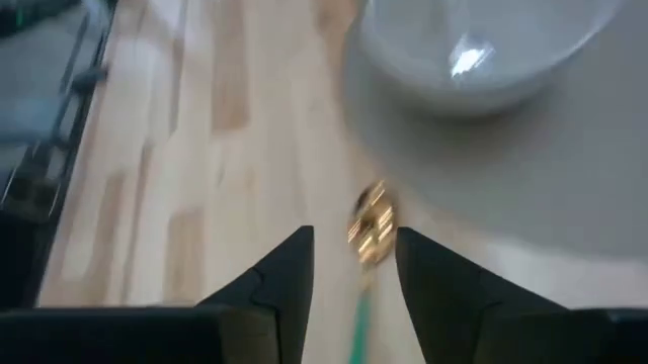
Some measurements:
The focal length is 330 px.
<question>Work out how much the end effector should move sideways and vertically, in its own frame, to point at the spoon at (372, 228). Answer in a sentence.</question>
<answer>Move the gripper 2.3 centimeters to the right and 6.0 centimeters down.</answer>
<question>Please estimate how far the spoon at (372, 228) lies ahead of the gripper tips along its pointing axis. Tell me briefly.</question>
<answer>Looks like 11.9 centimeters.</answer>
